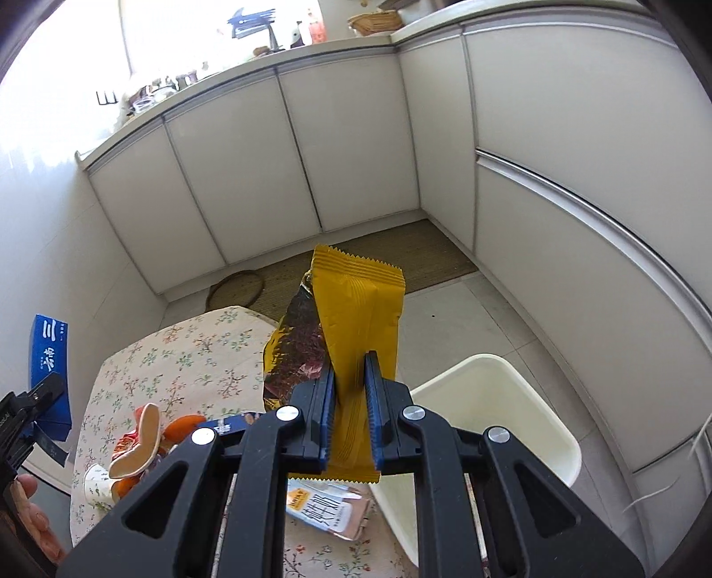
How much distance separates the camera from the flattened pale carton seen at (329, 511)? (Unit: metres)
Measured from the camera, the flattened pale carton seen at (329, 511) is 0.206 m away.
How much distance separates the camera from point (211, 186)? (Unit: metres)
Measured from the camera, point (211, 186) is 0.802 m away.
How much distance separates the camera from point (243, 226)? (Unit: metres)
Measured from the camera, point (243, 226) is 0.931 m away.
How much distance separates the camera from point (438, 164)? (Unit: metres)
Measured from the camera, point (438, 164) is 0.761 m away.
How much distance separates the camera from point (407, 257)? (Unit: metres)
Measured from the camera, point (407, 257) is 0.949 m away.
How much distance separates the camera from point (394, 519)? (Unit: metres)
Measured from the camera, point (394, 519) is 0.205 m away.
